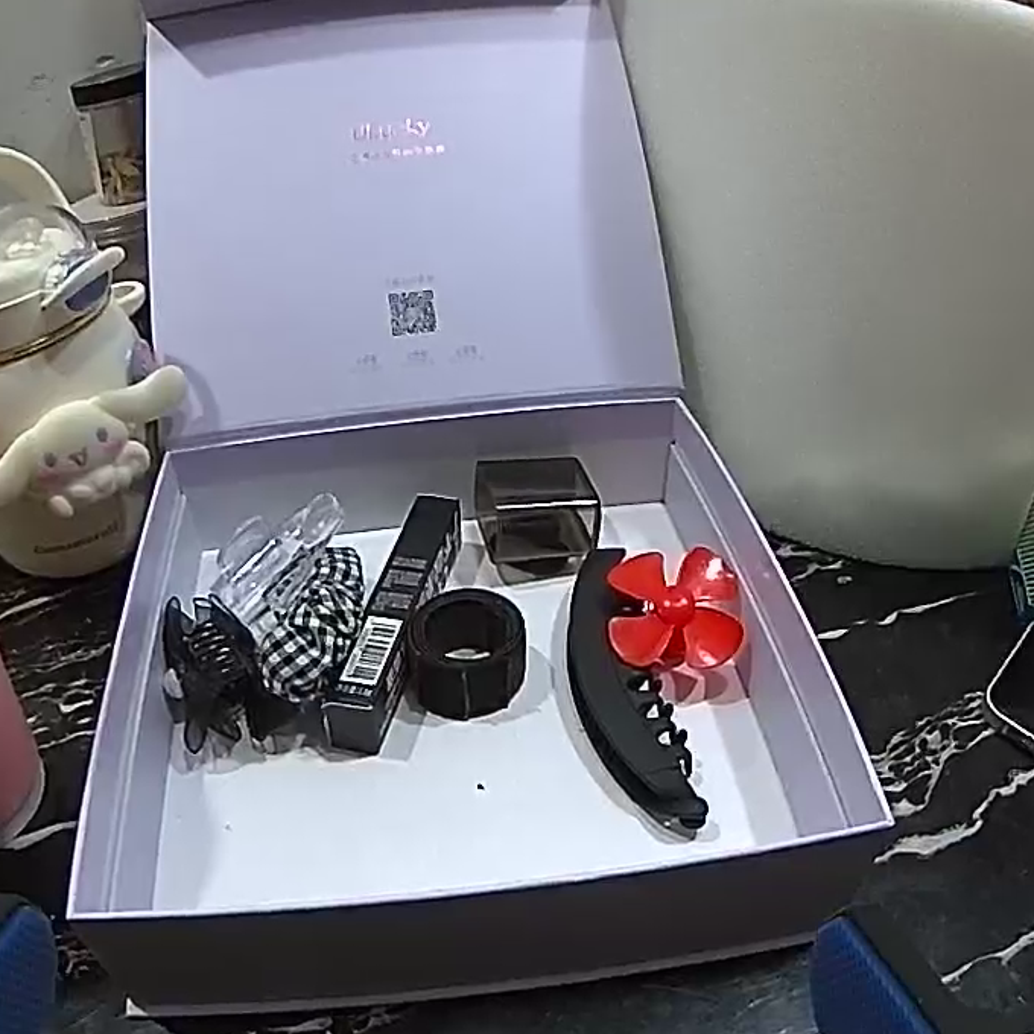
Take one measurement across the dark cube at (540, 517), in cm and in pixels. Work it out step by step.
Actual span: about 5.0 cm
Edge pixels: (478, 522), (601, 513)
Apparent span = sqrt((601 - 478)^2 + (522 - 513)^2) = 123 px
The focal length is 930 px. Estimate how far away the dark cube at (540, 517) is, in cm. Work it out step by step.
Distance from the camera = focal length * actual span / apparent span = 930 * 5.0 / 123 = 37.8 cm
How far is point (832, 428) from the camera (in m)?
0.355
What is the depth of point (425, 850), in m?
0.295
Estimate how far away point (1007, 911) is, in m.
0.255
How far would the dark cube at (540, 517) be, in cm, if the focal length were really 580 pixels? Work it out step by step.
Distance from the camera = focal length * actual span / apparent span = 580 * 5.0 / 123 = 23.6 cm
